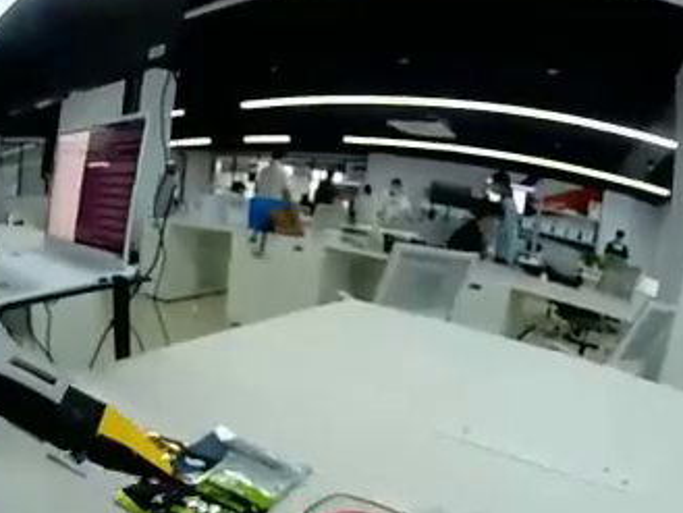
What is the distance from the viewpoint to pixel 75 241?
69.6cm

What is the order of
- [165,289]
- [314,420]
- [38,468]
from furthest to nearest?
1. [165,289]
2. [314,420]
3. [38,468]

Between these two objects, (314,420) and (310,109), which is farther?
(310,109)

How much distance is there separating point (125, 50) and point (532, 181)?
17.511ft

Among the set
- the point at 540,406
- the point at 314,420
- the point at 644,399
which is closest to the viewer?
the point at 314,420

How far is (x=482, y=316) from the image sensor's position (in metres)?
2.36

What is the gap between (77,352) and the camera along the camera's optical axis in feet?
6.41

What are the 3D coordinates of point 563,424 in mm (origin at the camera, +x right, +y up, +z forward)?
(349, -239, 577)

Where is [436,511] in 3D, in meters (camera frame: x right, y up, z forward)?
(0.096, -0.233, 0.353)

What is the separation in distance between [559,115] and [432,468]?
16.484 ft

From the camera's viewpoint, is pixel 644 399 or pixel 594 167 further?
pixel 594 167

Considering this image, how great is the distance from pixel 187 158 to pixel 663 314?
4.93 meters

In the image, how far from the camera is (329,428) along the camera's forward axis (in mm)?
493

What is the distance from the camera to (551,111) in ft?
14.56

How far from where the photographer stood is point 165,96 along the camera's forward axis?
14.897ft

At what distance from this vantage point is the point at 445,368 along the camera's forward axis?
76.5 cm

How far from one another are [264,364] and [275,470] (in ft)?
0.97

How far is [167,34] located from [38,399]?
18.09 inches

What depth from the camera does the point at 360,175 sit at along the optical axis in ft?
17.64

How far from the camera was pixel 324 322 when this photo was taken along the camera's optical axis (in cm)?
96.6

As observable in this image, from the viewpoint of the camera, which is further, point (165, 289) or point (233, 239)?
point (165, 289)

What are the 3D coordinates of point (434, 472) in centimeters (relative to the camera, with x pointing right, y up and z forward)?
(10.5, -22.6, 42.2)

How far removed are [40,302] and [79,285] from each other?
6.6cm
